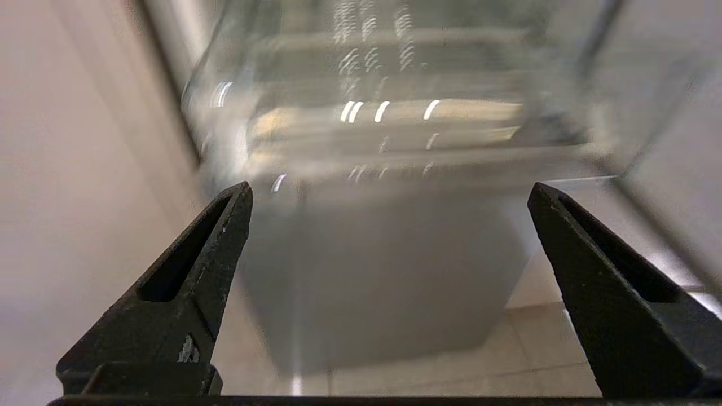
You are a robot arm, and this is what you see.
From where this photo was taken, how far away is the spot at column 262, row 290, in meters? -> 0.663
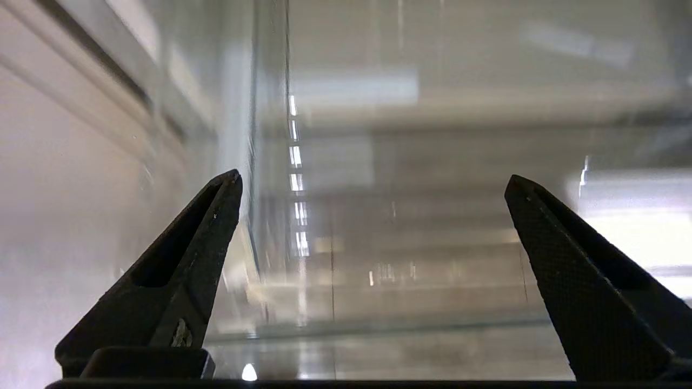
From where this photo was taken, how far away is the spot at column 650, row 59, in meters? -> 0.305
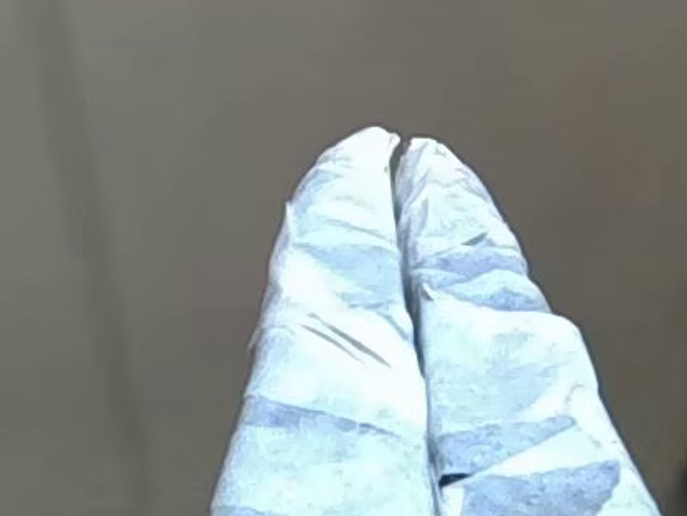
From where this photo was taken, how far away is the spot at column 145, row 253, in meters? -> 0.807
